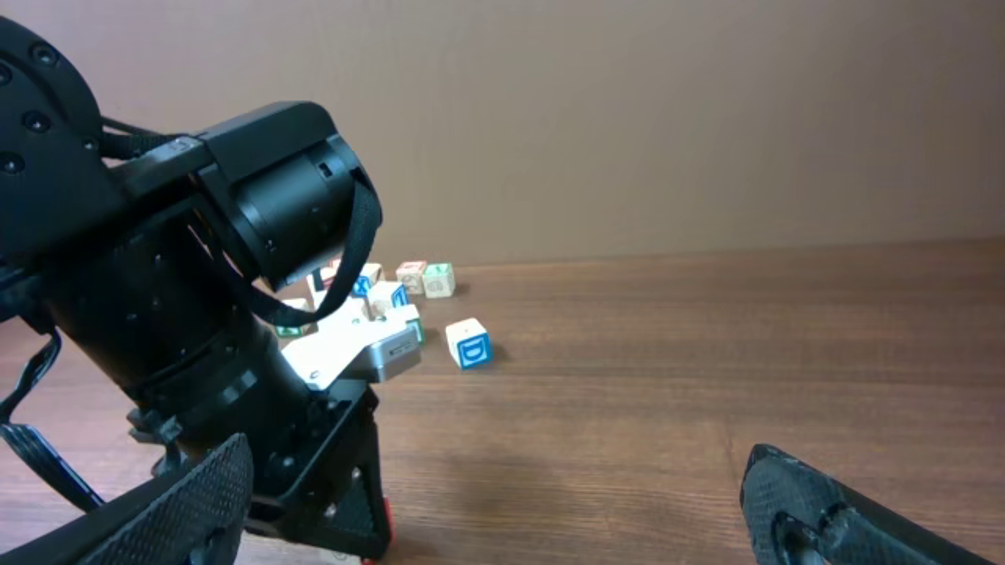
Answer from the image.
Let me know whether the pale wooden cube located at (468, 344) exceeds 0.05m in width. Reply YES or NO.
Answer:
NO.
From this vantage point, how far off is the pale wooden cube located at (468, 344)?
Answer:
0.450m.
